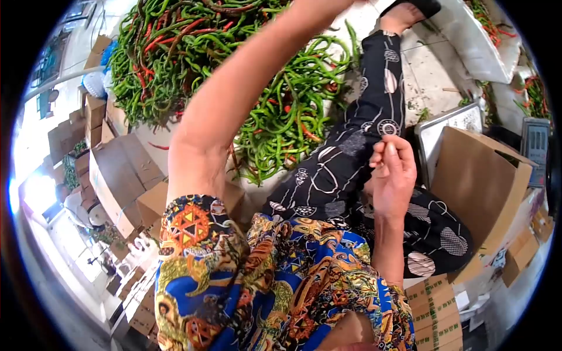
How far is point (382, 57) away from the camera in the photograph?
0.27 m

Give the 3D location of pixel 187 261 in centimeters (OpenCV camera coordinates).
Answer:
(-9.0, 7.7, 13.3)

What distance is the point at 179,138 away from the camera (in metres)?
0.18

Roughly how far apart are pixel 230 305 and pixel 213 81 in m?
0.22

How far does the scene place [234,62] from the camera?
15.1 centimetres

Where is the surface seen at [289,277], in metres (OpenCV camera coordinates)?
(0.004, 0.118, 0.188)

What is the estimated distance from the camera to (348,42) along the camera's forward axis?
42.3 centimetres

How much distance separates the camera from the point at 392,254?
0.27 meters

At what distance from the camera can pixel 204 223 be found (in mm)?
159

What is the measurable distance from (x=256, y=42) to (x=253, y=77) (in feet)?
0.13

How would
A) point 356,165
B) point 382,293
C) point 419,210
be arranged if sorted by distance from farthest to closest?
1. point 419,210
2. point 356,165
3. point 382,293

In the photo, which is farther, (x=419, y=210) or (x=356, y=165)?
(x=419, y=210)

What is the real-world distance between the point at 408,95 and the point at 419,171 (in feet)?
0.88

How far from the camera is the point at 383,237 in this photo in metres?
0.28

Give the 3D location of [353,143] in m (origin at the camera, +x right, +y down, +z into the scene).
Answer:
(0.118, -0.059, 0.294)

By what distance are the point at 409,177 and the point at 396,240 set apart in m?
0.11

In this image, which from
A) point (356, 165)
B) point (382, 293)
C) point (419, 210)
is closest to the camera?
point (382, 293)

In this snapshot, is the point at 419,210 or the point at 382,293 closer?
the point at 382,293

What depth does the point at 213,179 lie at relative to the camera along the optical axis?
206 millimetres

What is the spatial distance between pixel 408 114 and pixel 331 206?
44.1cm

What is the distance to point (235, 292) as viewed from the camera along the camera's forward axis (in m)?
0.14

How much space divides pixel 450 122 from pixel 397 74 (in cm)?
31.9
